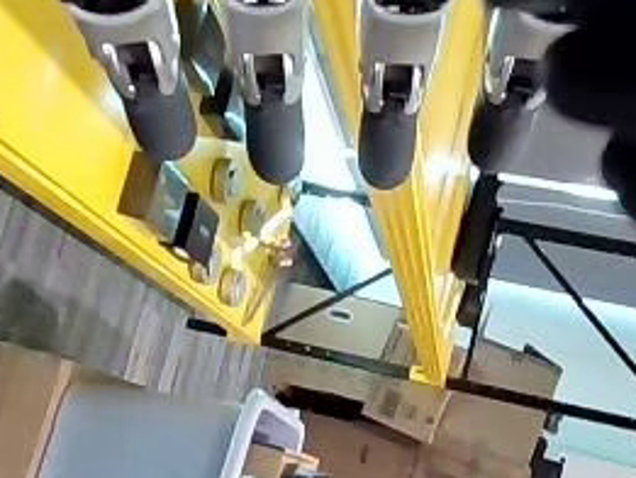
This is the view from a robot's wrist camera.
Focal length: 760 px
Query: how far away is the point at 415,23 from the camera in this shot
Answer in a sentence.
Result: Relative to the camera, the point at 415,23 sits at a depth of 5.9 inches.
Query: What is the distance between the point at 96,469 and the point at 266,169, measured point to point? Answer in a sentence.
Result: The distance from the point at 96,469 to the point at 266,169 is 42.1 inches.
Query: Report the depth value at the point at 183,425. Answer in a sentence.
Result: Along the camera's viewing axis, the point at 183,425 is 45.3 inches out.
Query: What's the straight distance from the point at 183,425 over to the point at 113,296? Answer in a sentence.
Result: The distance of the point at 183,425 from the point at 113,296 is about 21.1 inches.
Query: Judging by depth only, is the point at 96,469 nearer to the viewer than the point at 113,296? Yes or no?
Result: Yes.
